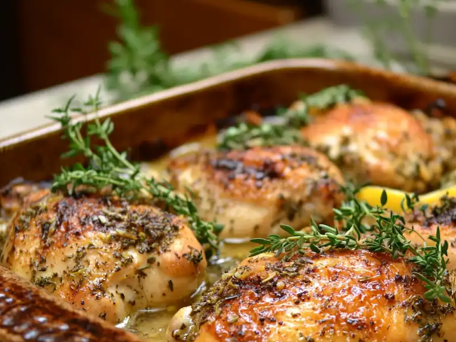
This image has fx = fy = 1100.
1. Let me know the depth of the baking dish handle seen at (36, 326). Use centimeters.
about 37cm
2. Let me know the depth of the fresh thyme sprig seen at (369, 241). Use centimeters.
about 44cm
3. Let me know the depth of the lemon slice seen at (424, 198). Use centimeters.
about 51cm
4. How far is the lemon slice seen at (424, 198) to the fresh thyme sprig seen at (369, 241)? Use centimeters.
about 9cm
